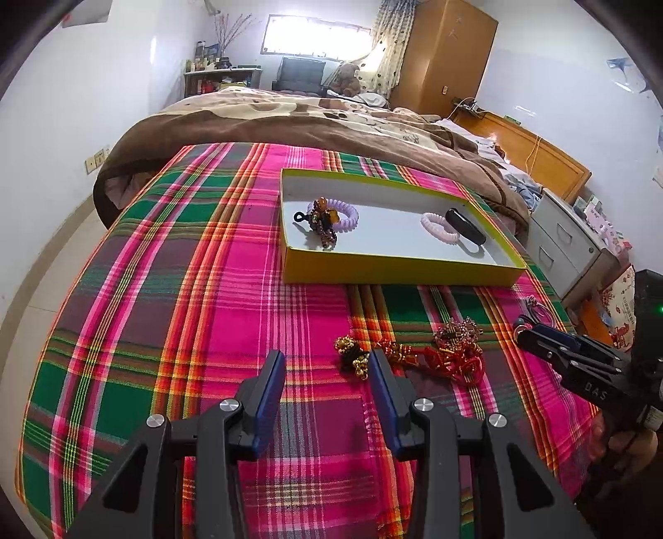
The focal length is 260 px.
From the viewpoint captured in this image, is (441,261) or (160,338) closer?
(160,338)

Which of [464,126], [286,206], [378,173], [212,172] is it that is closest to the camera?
[286,206]

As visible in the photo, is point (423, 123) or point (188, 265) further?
point (423, 123)

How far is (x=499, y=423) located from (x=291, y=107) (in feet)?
3.85

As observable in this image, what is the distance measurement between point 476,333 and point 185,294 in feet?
0.76

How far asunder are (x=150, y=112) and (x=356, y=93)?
1.99 meters

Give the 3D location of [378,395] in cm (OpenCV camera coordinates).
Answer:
(1.9, 4.1, 9.2)

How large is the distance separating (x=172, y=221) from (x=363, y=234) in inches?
7.75

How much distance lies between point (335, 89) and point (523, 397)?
286.8cm

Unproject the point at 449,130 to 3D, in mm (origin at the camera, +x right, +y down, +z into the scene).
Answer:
(710, -937, 1161)

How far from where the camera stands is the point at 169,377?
0.12 meters

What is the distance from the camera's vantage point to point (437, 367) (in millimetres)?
157

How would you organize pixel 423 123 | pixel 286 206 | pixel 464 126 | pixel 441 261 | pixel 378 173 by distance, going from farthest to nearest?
pixel 464 126 → pixel 423 123 → pixel 378 173 → pixel 286 206 → pixel 441 261

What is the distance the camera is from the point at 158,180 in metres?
0.26

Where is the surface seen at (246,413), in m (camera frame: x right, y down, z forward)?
(-0.027, 0.041, 0.074)

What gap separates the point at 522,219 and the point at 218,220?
3.808 feet

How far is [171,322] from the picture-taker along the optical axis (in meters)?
0.15

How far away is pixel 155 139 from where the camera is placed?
0.52 metres

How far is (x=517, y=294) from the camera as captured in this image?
0.26 meters

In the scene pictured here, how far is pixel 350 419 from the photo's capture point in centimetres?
13.3

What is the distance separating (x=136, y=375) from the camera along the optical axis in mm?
116

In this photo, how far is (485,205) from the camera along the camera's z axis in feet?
1.44

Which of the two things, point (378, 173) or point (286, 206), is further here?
point (378, 173)
